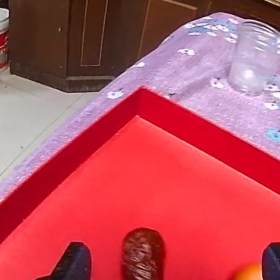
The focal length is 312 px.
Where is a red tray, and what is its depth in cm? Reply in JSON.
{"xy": [279, 178], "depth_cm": 26.7}
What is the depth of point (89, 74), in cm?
154.7
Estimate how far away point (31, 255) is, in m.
0.174
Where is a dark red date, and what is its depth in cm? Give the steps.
Pixel: (142, 270)
Edges: (121, 264), (164, 264)
Size in the image = 164 - 121 = 43 px
Physical size ≈ 2.5 cm
Depth = focal length · physical size / size in the image = 312 · 2.5 / 43 = 18.1 cm
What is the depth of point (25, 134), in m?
1.290
